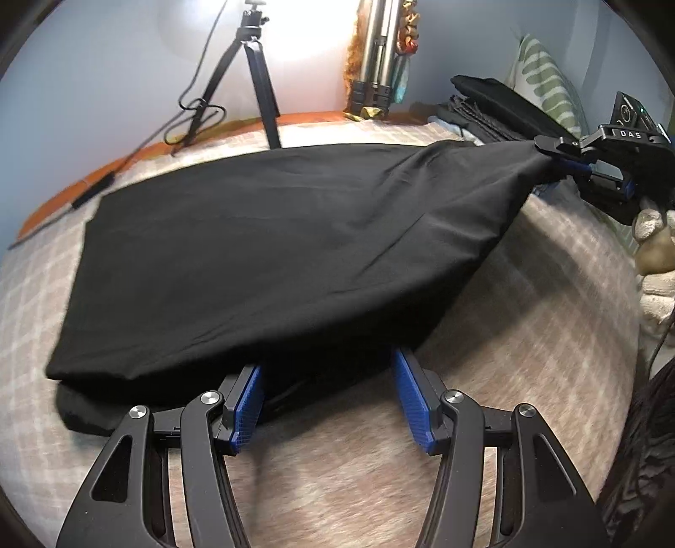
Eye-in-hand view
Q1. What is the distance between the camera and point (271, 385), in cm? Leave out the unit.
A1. 10.9

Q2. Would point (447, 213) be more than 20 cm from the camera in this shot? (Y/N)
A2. N

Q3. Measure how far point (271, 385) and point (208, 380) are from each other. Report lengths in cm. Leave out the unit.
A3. 2.9

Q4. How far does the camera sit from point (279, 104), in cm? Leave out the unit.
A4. 35.1

